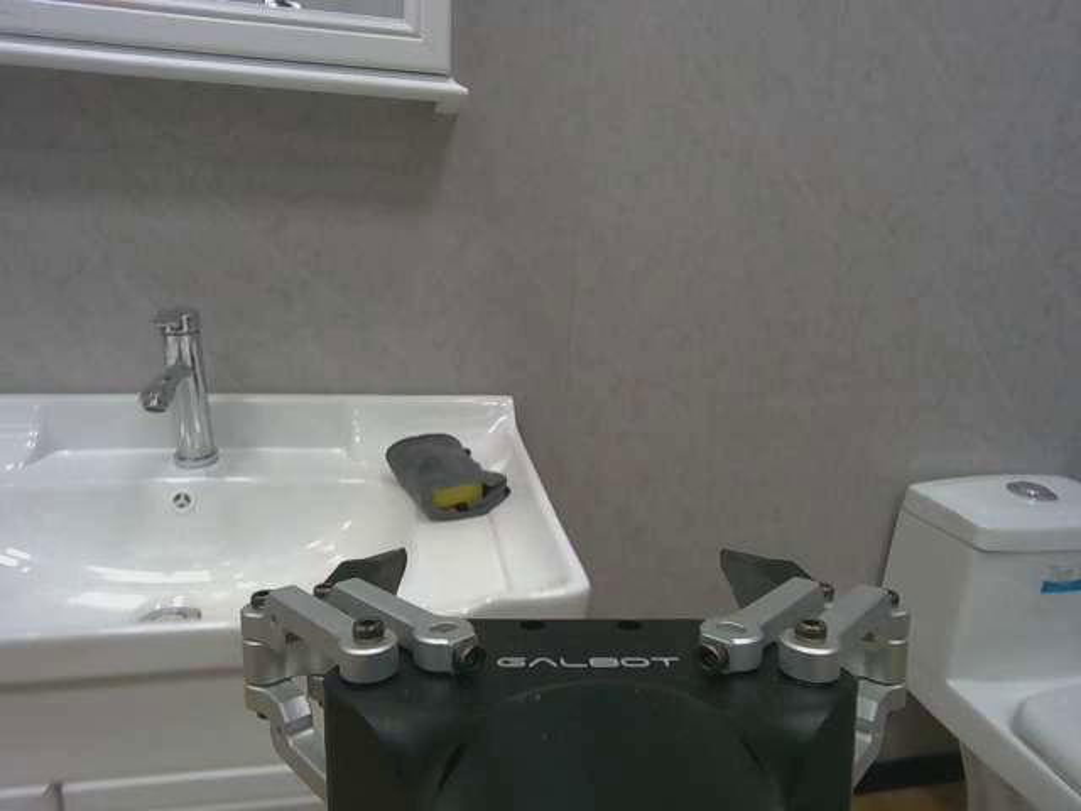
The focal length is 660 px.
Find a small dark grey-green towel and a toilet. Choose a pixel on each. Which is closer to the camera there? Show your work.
Small dark grey-green towel: pixel (429, 463), depth ≈ 73.9 cm
Toilet: pixel (985, 553), depth ≈ 96.4 cm
Compare the depths: 73.9 < 96.4
Closer to the camera: small dark grey-green towel
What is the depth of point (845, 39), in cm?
88.6
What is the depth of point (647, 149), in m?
0.881
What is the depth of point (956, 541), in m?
0.996
